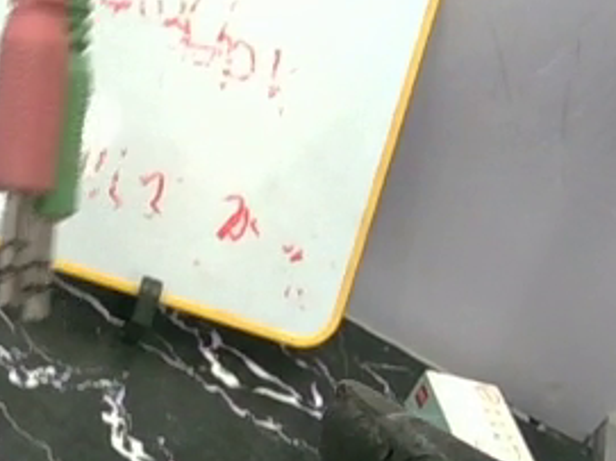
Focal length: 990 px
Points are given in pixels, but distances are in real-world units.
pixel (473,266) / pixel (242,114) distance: 23cm
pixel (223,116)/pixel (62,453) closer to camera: pixel (62,453)
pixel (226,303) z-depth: 63cm
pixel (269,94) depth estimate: 65cm
